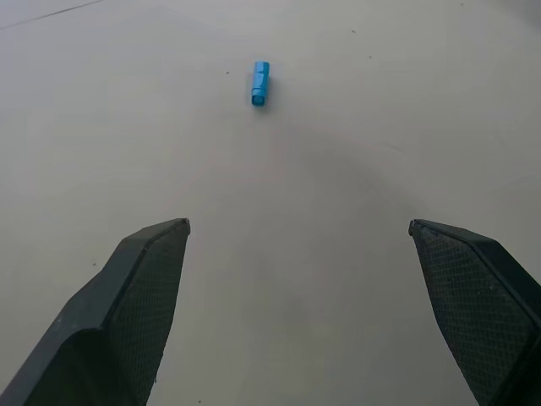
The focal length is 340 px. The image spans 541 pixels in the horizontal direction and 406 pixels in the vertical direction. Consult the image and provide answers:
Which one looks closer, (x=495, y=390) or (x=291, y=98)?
(x=495, y=390)

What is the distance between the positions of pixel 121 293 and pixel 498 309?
0.071m

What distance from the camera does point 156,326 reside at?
0.074 m

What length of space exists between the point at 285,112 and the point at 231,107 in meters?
0.034

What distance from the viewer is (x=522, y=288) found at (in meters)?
0.061

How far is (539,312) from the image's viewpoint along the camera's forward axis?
57 millimetres

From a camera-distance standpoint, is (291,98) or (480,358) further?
(291,98)

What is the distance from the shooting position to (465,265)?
74 millimetres

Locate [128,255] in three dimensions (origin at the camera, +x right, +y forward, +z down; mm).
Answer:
(-29, 69, 10)

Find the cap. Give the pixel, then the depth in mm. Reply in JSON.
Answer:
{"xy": [260, 84], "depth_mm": 210}

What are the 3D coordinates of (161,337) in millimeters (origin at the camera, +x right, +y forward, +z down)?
(-25, 76, 31)

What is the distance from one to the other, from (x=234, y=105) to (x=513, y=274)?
0.180 meters

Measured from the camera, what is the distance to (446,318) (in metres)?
0.082

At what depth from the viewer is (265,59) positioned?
9.21 inches

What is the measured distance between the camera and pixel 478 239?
0.244 feet

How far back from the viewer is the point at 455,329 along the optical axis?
0.078 m
